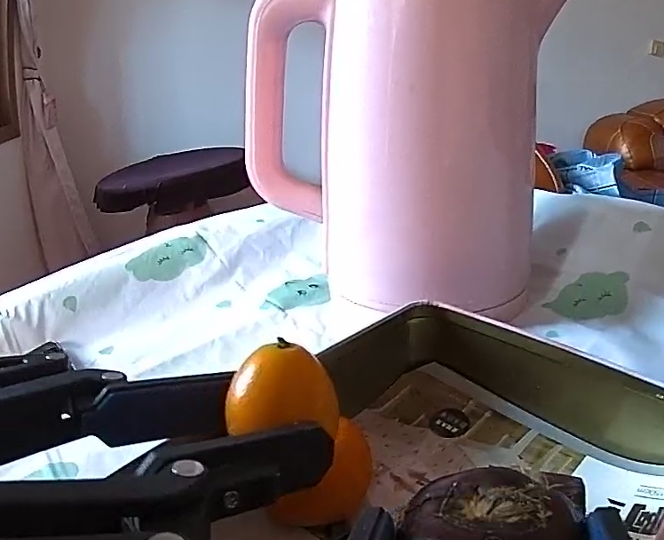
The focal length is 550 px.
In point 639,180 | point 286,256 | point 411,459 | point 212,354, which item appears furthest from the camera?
point 639,180

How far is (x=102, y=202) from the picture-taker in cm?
183.8

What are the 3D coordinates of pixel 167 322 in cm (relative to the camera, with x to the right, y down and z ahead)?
(-11.6, 3.2, 36.9)

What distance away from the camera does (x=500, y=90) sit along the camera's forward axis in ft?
0.920

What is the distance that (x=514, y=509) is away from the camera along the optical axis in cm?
10.1

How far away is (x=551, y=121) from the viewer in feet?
8.019

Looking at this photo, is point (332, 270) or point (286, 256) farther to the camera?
point (286, 256)

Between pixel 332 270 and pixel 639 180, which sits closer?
pixel 332 270

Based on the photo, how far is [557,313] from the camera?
0.330 meters

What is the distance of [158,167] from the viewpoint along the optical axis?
80.50 inches

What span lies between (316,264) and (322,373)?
10.91 inches

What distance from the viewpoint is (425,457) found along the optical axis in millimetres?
218

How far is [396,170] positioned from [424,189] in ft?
0.064

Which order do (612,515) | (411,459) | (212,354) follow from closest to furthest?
(612,515) < (411,459) < (212,354)

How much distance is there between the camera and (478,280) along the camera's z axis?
0.315 meters

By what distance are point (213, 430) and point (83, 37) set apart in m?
2.479

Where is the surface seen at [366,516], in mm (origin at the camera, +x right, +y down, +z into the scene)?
(6, 51, 107)

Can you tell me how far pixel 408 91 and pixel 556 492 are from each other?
0.753 feet

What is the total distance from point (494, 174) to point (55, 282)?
0.328m

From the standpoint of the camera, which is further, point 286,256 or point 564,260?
point 286,256

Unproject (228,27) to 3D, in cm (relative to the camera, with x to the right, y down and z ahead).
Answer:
(-49.8, -104.3, 217.5)

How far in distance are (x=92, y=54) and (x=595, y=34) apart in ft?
7.573

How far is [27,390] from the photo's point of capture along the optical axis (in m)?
0.136
